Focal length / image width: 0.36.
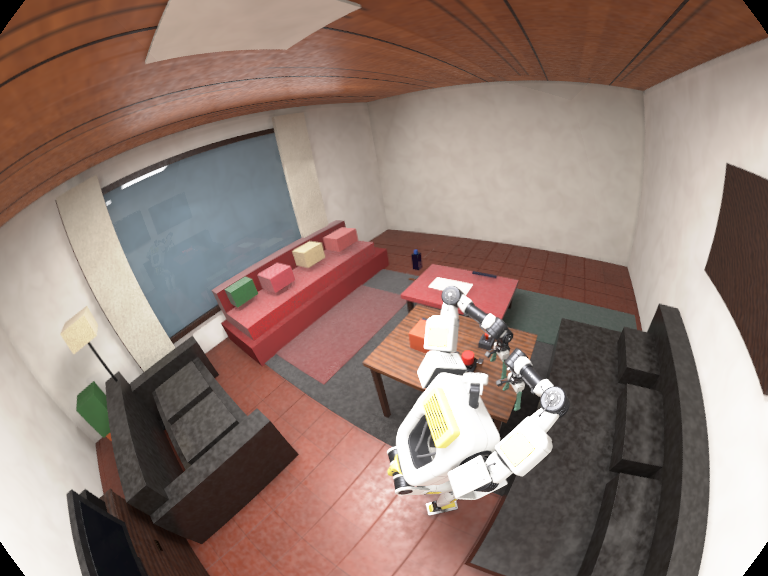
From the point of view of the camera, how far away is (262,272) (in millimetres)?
3657

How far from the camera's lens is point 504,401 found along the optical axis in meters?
1.491

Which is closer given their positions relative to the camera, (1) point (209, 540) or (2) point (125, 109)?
(2) point (125, 109)

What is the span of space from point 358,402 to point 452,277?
1.946 metres

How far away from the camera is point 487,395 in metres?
1.559

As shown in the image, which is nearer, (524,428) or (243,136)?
(524,428)

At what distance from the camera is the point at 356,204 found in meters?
5.647

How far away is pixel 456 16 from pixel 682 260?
9.526 ft

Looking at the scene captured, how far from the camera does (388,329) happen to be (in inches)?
136.40

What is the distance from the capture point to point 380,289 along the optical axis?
170.05 inches

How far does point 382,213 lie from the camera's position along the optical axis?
641.6cm

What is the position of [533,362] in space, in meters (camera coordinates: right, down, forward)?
(1.580, 0.787, 2.568)

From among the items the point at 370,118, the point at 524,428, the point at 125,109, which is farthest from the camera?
the point at 370,118

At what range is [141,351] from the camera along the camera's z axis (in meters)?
2.570

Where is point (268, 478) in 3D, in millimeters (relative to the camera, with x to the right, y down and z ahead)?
(-994, 1639, 1850)

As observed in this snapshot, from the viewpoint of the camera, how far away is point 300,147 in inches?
158.08

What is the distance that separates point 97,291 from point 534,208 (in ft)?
21.990

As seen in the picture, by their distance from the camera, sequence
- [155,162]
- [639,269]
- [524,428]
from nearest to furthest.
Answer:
[524,428] < [155,162] < [639,269]

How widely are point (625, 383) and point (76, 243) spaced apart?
18.471 ft

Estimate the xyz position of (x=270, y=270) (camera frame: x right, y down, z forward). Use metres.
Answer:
(-1.591, -0.245, 3.663)

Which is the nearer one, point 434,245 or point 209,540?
point 209,540

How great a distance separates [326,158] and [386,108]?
69.81 inches

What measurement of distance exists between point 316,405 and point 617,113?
5828 mm
